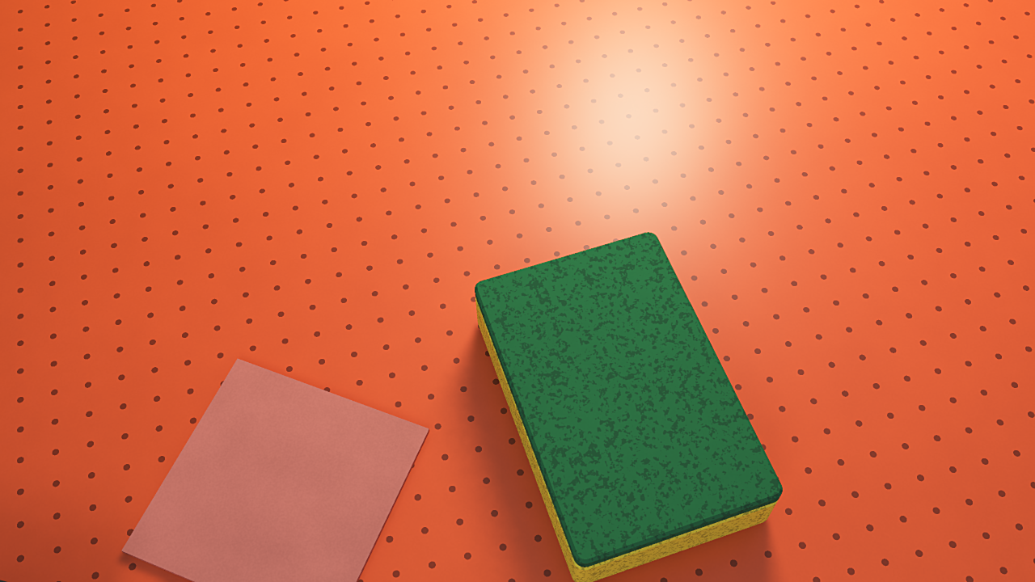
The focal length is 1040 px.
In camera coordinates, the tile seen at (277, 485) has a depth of 364 mm.
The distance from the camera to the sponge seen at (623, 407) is 351 mm.
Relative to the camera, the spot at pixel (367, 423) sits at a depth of 376 mm.
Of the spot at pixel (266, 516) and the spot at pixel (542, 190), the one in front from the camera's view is the spot at pixel (266, 516).
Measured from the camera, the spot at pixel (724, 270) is 410 mm away.
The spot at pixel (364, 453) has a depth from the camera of 370 mm.
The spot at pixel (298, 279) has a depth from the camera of 411 mm.
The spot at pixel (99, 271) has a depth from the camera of 414 mm.
